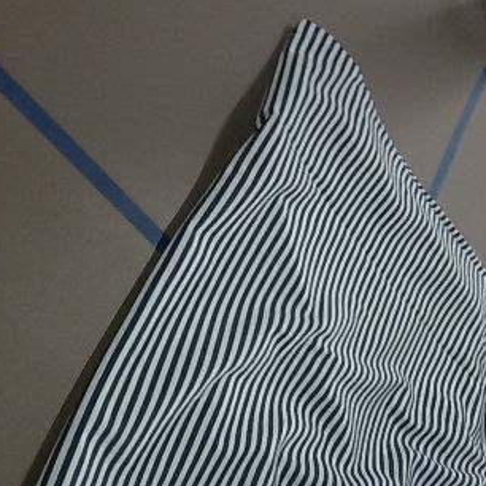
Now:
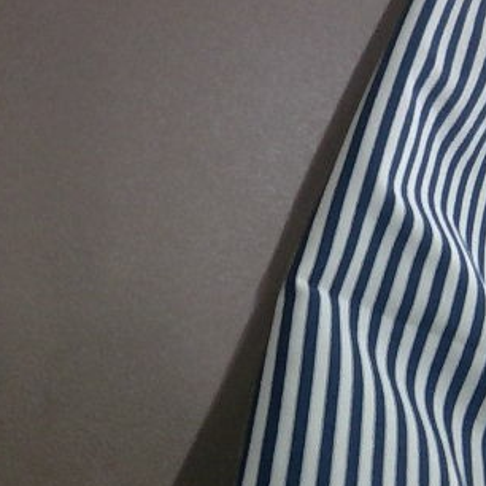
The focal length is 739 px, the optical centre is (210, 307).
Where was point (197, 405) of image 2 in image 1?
out of view
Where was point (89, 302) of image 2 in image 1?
out of view
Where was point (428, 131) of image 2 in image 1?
[97, 461]
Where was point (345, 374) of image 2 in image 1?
out of view
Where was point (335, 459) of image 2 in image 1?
out of view
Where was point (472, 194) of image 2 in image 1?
out of view
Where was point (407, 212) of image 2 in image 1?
out of view
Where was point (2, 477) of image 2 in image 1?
out of view
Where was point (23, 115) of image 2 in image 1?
out of view
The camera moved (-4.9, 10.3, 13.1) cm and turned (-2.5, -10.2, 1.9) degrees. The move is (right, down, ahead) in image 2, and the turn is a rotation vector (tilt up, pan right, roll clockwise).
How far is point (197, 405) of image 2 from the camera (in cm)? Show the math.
Same point in image 1: out of view, so can't triangulate
Depth ≈ 16.8 cm
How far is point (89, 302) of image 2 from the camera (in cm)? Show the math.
Same point in image 1: out of view, so can't triangulate
Depth ≈ 15.7 cm
